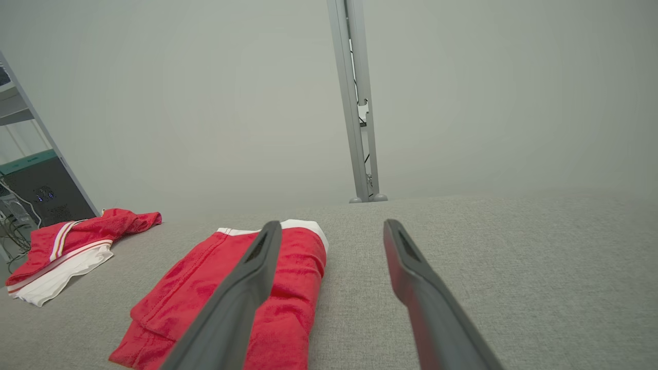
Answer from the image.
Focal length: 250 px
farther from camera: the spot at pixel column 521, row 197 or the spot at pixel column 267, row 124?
spot at pixel column 267, row 124

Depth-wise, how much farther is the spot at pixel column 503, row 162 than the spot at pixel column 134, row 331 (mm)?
435

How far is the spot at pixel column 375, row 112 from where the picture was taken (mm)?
631

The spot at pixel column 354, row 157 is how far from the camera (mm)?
688

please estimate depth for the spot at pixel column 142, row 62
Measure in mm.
649

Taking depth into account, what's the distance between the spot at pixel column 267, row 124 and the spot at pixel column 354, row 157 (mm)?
252

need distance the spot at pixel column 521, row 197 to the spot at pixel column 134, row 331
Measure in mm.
477

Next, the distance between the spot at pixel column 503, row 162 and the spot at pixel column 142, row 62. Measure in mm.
969

